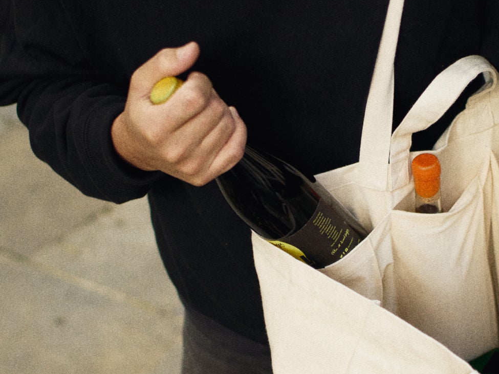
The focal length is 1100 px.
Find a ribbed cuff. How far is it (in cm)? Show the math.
Pixel: (111, 161)
Opposite edges: (94, 107), (128, 200)
Span in the image = √((128 - 94)² + (200 - 107)²) = 99 px
Actual span ≈ 9.6 cm
Distance from the camera = focal length × actual span / span in the image = 1100 × 9.6 / 99 = 106.7 cm
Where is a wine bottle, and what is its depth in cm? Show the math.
Pixel: (283, 203)
Opposite edges: (151, 93), (345, 253)
Span in the image = √((345 - 151)² + (253 - 93)²) = 251 px
Actual span ≈ 25.1 cm
Distance from the camera = focal length × actual span / span in the image = 1100 × 25.1 / 251 = 110.0 cm
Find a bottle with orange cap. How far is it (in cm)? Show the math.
Pixel: (427, 183)
Opposite edges: (425, 153), (430, 213)
Span in the image = √((430 - 425)² + (213 - 153)²) = 60 px
Actual span ≈ 5.8 cm
Distance from the camera = focal length × actual span / span in the image = 1100 × 5.8 / 60 = 106.3 cm
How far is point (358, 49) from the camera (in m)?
1.05
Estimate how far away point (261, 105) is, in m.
1.10
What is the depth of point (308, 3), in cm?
103.7
